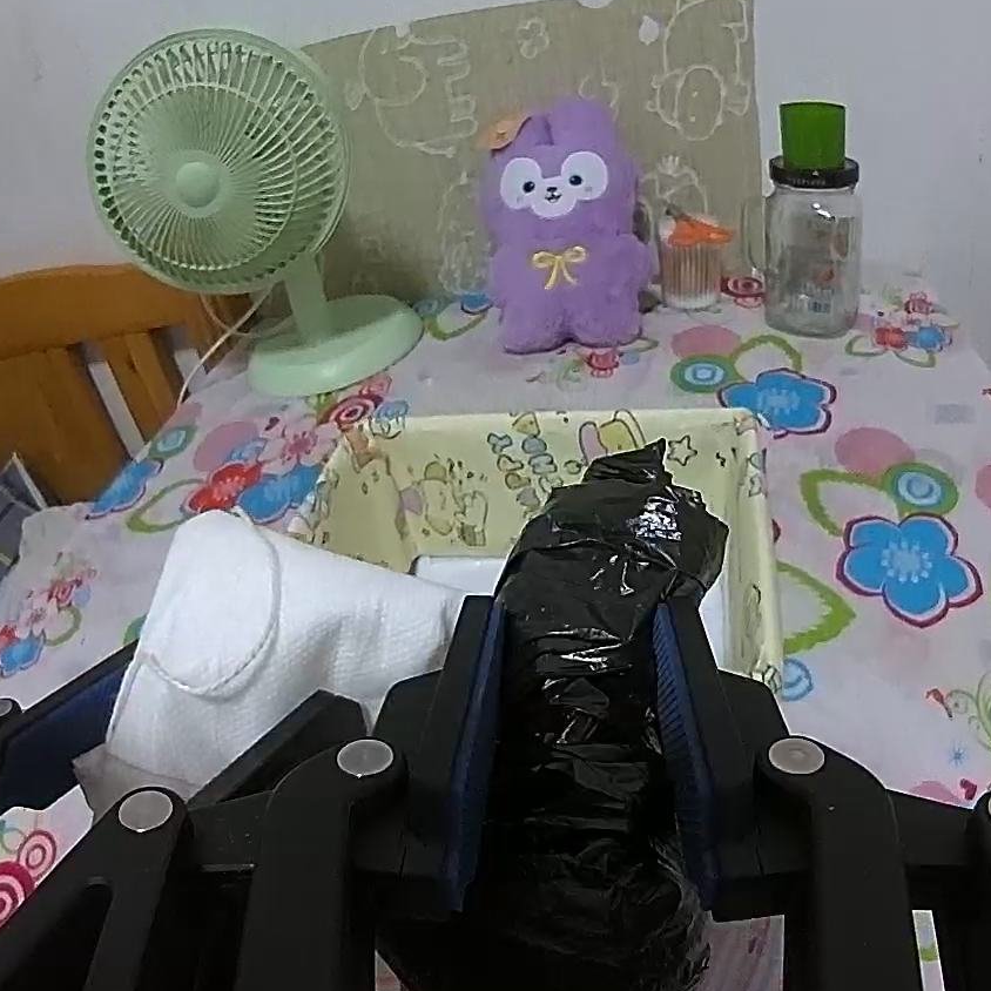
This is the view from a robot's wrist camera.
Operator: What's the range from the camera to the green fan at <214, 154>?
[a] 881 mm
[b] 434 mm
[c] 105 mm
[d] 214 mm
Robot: [b] 434 mm
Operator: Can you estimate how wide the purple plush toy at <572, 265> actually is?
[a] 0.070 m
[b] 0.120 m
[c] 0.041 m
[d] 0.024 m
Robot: [b] 0.120 m
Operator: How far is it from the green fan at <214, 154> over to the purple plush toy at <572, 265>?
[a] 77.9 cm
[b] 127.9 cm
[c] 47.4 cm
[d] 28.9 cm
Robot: [d] 28.9 cm
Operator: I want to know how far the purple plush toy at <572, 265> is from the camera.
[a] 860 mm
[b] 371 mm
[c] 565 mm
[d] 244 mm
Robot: [c] 565 mm
